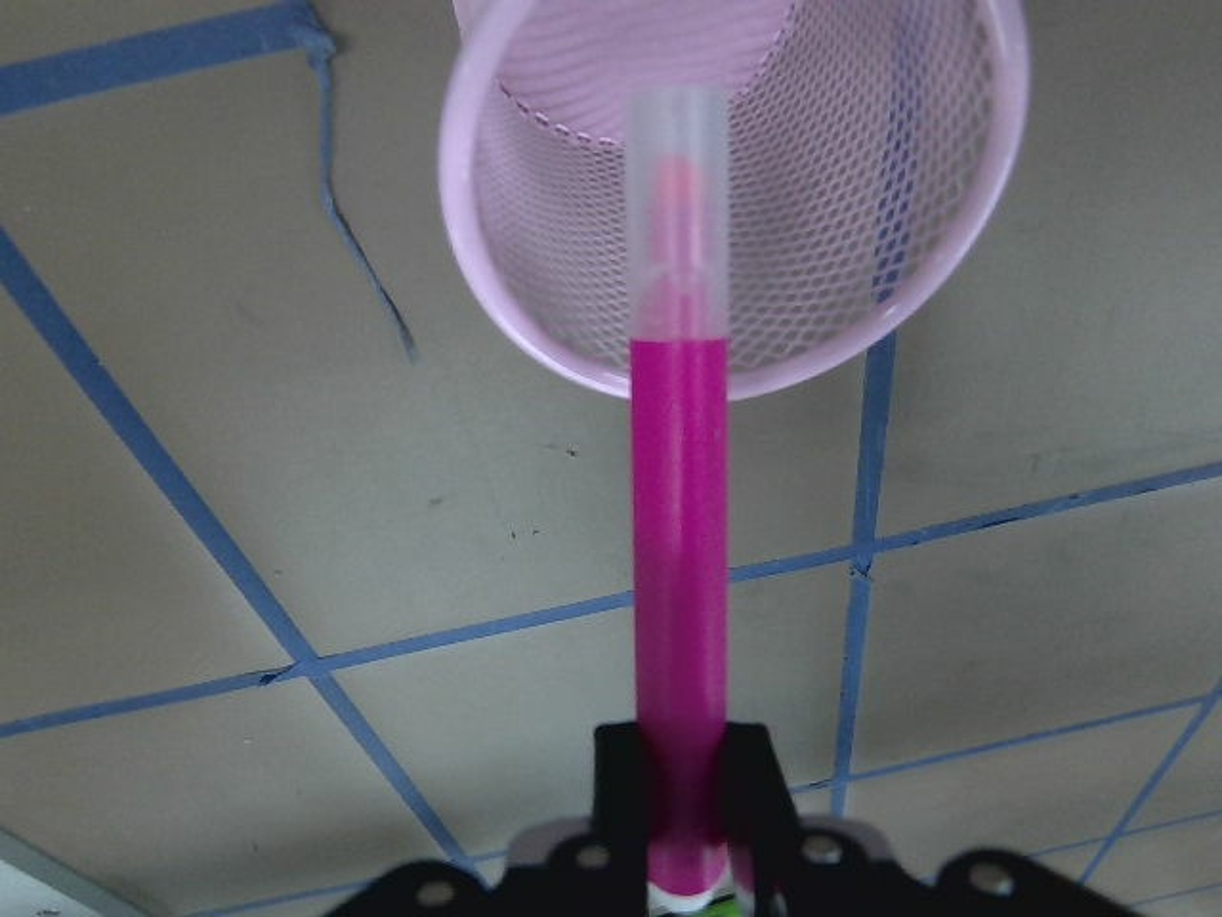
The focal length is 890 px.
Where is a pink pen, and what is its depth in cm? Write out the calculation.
Pixel: (676, 125)
Endpoints: (633, 500), (725, 499)
Size in pixels = √((725 − 633)² + (500 − 499)²) = 92 px
Real size ≈ 1.4 cm
Distance = focal length × real size / size in pixels = 890 × 1.4 / 92 = 13.5 cm
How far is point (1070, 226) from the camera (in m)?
0.274
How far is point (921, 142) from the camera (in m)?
0.157
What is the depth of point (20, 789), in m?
0.413
